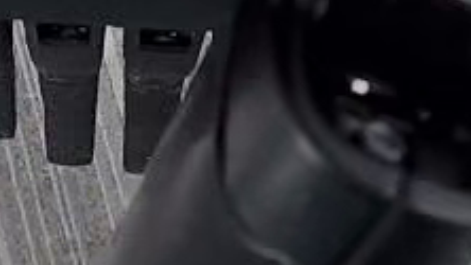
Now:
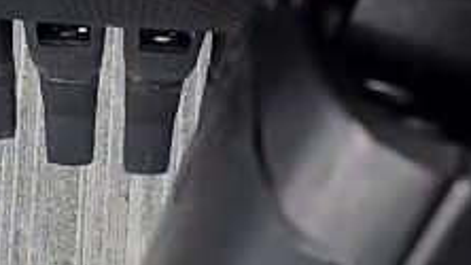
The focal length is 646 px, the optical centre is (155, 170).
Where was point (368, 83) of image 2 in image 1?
on the gripper
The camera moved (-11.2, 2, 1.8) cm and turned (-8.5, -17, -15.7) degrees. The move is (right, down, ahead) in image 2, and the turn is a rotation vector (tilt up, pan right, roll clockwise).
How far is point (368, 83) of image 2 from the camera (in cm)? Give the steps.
Same point in image 1: it moves with the camera, so can't triangulate
Depth by eye ≈ 5.5 cm
